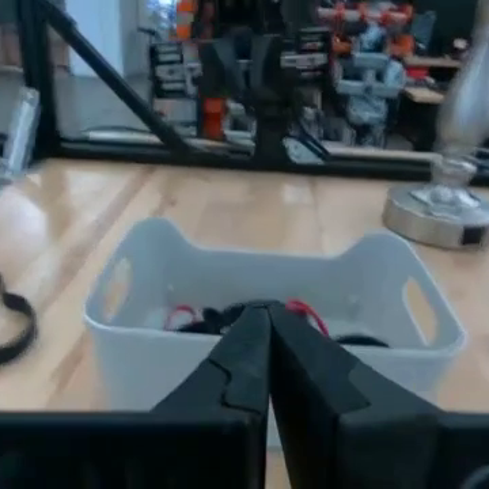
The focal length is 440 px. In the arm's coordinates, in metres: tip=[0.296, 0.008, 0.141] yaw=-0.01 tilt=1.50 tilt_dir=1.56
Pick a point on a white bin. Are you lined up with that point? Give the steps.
White bin: at (173, 273)
Where the gripper would land if lowered vertically: below the picture
Error right in the picture ≈ -0.044 m
Error up in the picture ≈ 0.197 m
Picture right, in the arm's axes = (cos(yaw), sin(yaw)) = (cos(-0.01), sin(-0.01)) = (1.000, -0.010)
Picture up, in the arm's axes = (-sin(yaw), cos(yaw)) = (0.010, 1.000)
Move = error right × picture right + error up × picture up = -0.044 × (1.000, -0.010) + 0.197 × (0.010, 1.000) = (-0.042, 0.197) m
Goal = tip + move = (0.296, 0.008) + (-0.042, 0.197) = (0.254, 0.205) m
Distance to move = √((-0.042)² + 0.197²) = 0.201 m
Lined up (within 0.02 m)? 0.201 ≥ 0.02, so no
